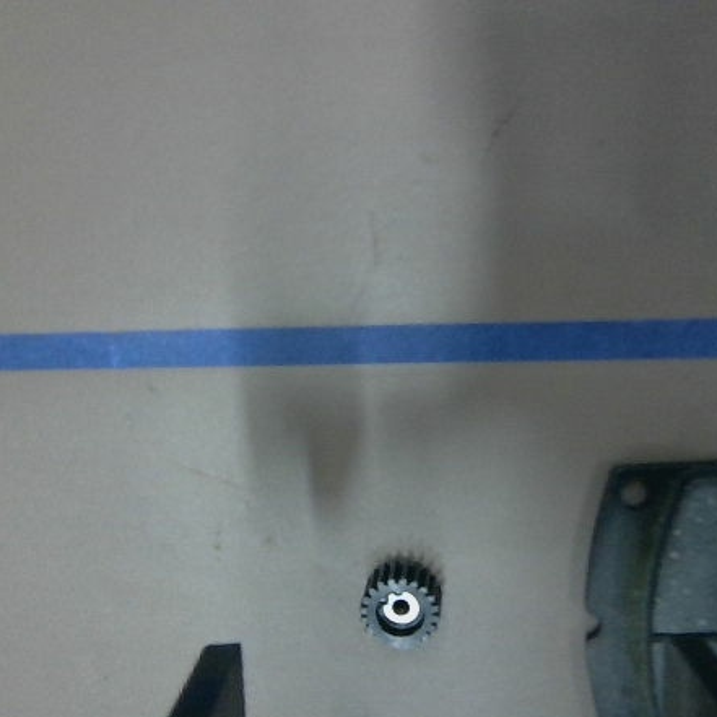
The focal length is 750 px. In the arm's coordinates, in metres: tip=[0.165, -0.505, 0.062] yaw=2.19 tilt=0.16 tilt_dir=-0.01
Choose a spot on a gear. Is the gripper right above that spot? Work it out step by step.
Gear: pixel (404, 589)
Spot straight below the gripper: (452, 547)
Gap right in the image ≈ -0.014 m
Gap up in the image ≈ -0.009 m
Image right, in the arm's axes = (cos(yaw), sin(yaw)) = (cos(2.19), sin(2.19)) = (-0.580, 0.814)
Image up, in the arm's axes = (-sin(yaw), cos(yaw)) = (-0.814, -0.580)
Move = gap right × image right + gap up × image up = -0.014 × (-0.580, 0.814) + (-0.009) × (-0.814, -0.580) = (0.015, -0.006) m
Target = tip + move = (0.165, -0.505) + (0.015, -0.006) = (0.180, -0.511) m
Distance to move = √(0.015² + (-0.006)²) = 0.016 m
Lined up (within 0.02 m)? 0.016 < 0.02, so yes
